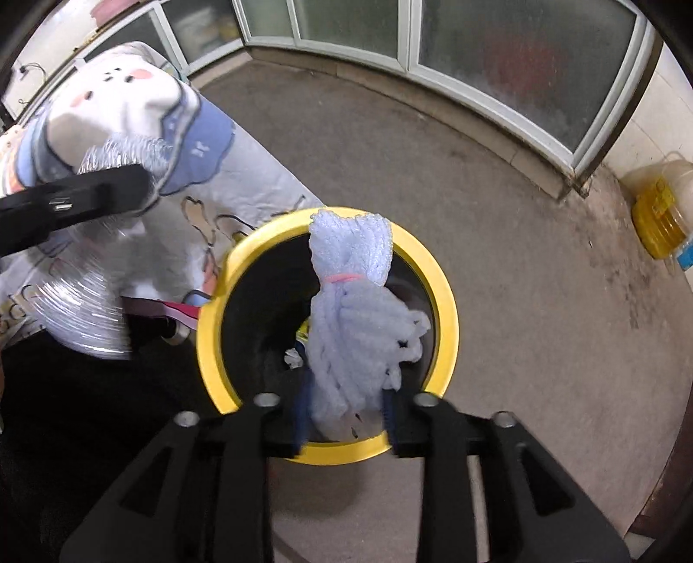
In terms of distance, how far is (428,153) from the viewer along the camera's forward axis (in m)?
0.683

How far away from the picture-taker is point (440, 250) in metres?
0.570

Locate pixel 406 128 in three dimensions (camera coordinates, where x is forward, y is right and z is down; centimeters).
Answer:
(73.2, 19.0, -48.8)

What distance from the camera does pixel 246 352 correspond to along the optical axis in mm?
313

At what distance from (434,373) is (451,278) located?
35.9 cm

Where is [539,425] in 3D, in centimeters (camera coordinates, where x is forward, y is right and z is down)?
(40.4, 42.0, 31.3)

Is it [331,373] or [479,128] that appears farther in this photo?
[479,128]

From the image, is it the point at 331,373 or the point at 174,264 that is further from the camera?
the point at 174,264

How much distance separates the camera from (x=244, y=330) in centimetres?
31.4

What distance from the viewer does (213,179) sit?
22.2cm

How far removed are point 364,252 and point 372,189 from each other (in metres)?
0.542

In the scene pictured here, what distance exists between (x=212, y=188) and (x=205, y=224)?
0.121ft

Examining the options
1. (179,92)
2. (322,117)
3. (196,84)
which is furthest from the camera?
(196,84)

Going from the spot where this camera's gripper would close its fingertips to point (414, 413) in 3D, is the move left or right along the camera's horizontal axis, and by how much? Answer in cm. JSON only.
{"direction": "right", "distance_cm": 2.0}

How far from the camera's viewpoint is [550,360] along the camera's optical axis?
17.77 inches

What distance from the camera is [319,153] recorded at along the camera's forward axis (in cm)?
71.3

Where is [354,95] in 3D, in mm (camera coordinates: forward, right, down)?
(831, 30, -708)

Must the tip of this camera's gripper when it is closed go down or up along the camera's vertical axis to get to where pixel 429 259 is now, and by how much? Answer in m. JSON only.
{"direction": "up", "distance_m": 0.060}

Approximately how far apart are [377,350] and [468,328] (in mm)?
473

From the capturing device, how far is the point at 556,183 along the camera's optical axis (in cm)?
54.9

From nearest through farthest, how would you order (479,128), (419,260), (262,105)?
(419,260) → (479,128) → (262,105)

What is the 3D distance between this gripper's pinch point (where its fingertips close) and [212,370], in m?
0.190

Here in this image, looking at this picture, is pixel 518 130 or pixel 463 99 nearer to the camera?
pixel 518 130

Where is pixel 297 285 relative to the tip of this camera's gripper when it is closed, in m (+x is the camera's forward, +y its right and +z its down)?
(0.235, -0.069, -0.031)

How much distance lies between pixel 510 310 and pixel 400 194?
0.382 metres

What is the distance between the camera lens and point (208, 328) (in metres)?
0.259

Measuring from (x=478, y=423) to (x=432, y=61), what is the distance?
90.0 centimetres
